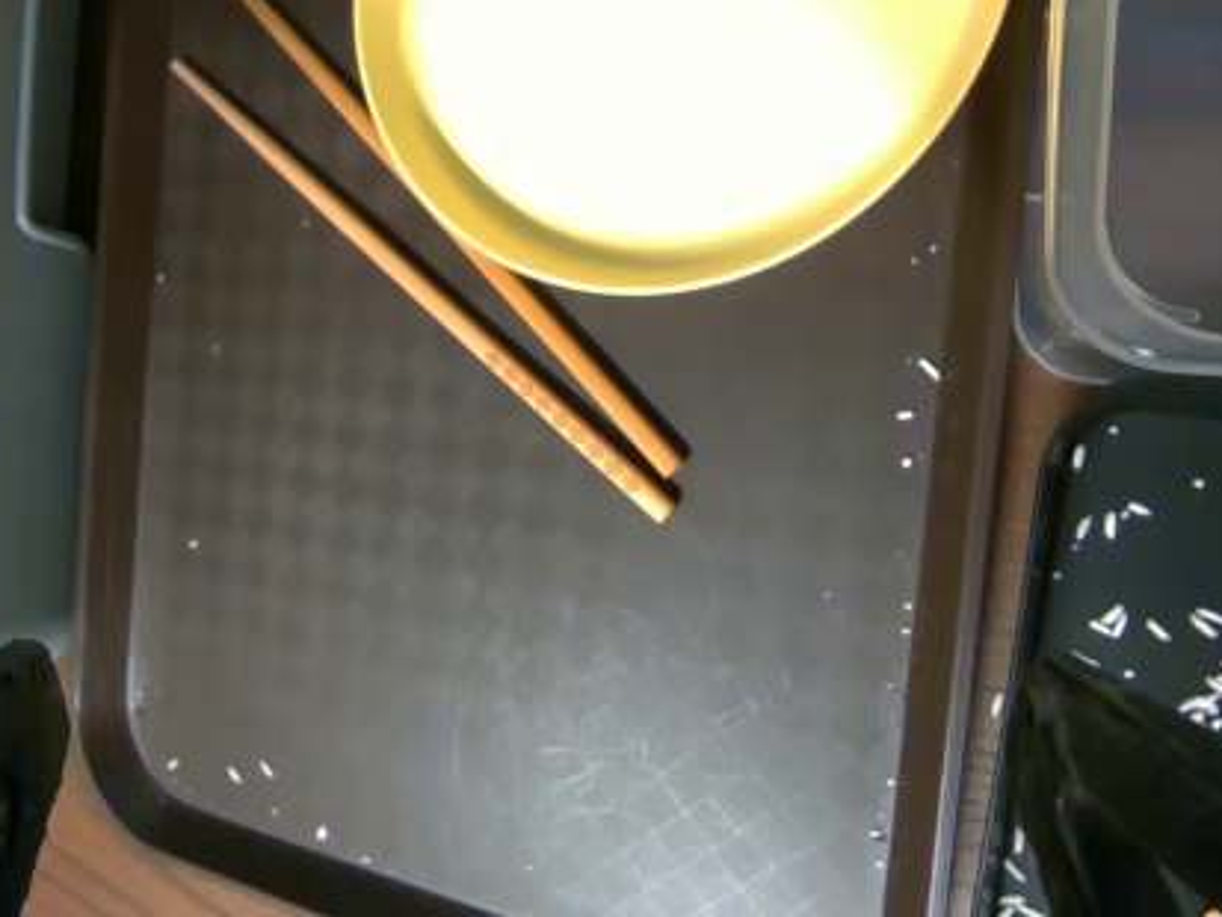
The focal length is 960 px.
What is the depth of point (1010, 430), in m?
0.243
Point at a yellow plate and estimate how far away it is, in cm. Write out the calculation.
Location: (673, 31)
Endpoints: (362, 73), (974, 73)
Span in pixels = 974 - 362 = 612 px
Actual span ~ 17.5 cm
Distance from the camera = focal length * actual span / span in pixels = 960 * 17.5 / 612 = 27.5 cm
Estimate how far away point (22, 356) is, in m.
0.347
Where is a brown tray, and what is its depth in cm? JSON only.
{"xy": [554, 693], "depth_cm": 29.5}
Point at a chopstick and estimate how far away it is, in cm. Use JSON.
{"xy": [628, 474], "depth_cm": 28.3}
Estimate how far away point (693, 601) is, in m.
0.277
